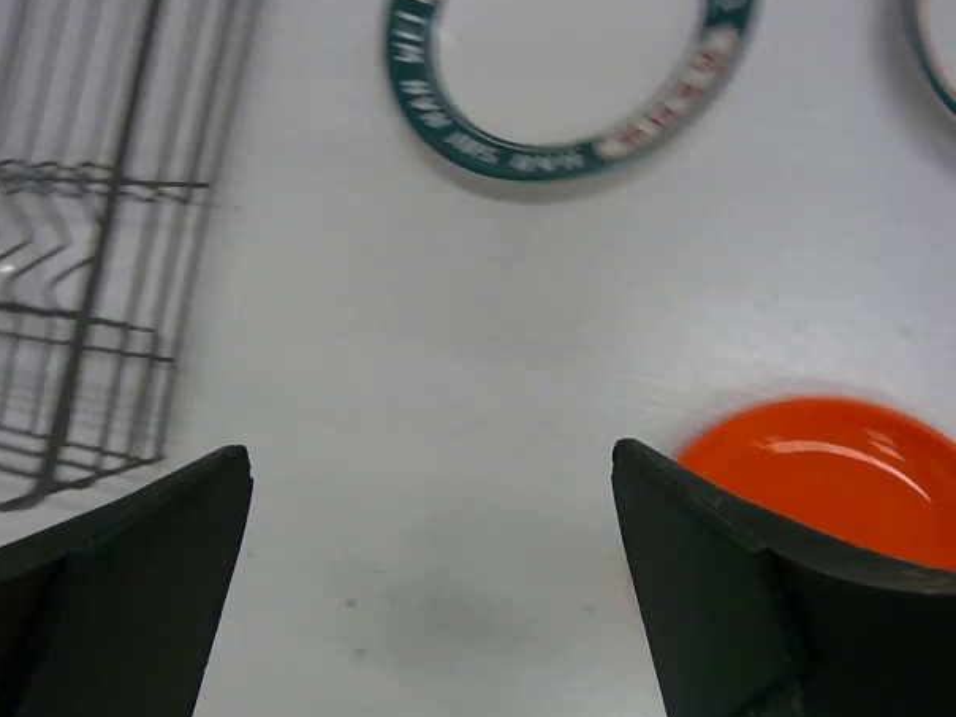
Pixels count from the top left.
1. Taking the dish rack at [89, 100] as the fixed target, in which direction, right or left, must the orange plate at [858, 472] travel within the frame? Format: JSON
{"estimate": "left"}
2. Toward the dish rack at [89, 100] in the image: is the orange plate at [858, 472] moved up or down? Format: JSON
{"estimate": "up"}
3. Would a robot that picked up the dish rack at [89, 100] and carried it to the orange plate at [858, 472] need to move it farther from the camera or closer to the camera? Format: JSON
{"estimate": "closer"}
